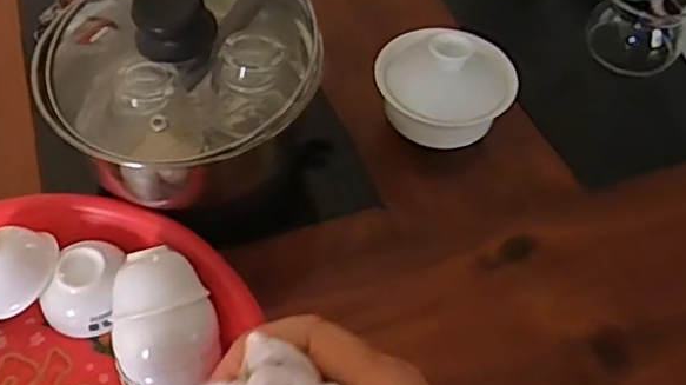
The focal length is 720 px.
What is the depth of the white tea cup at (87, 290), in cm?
39.6
